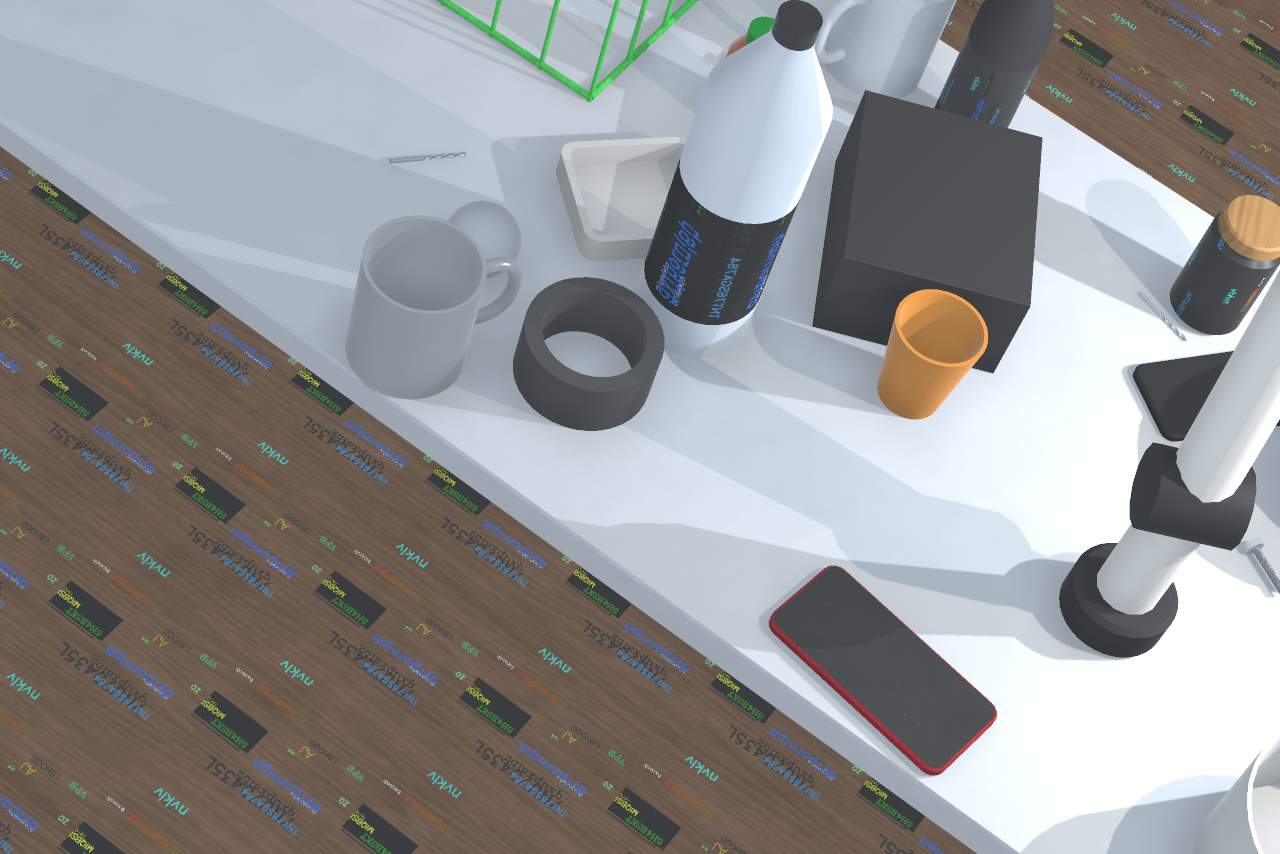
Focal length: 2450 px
I'm wondering how far the tray at <617, 193> is from pixel <363, 700>. -> 69 cm
Please tell me the depth of pixel <430, 18> as seen from the camera. -> 194 cm
Compute the depth of the tray at <617, 193> in camera coordinates. -> 187 cm
Now determine: pixel <238, 396> or pixel <920, 119>, which is farther from the camera? -> pixel <238, 396>
